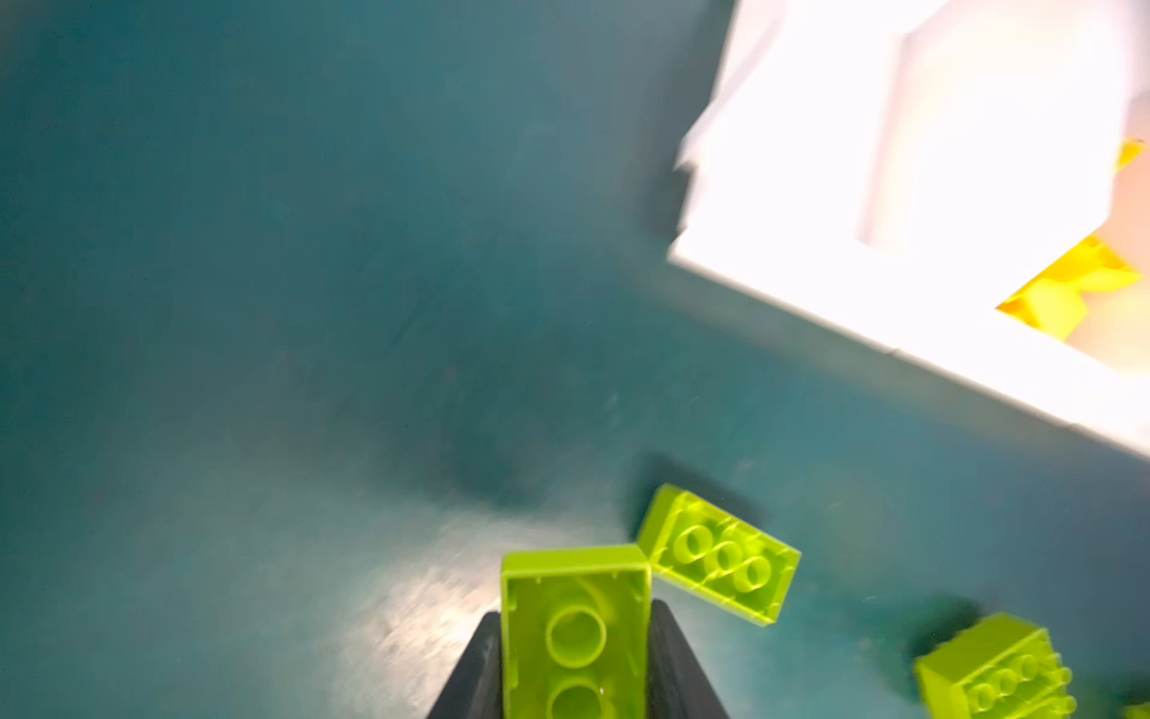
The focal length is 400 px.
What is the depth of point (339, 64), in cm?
16.1
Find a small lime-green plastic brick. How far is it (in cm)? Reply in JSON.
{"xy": [708, 552], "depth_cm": 17.4}
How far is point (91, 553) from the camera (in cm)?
14.1
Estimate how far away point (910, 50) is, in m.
0.22
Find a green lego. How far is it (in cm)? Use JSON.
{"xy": [996, 672], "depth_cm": 20.9}
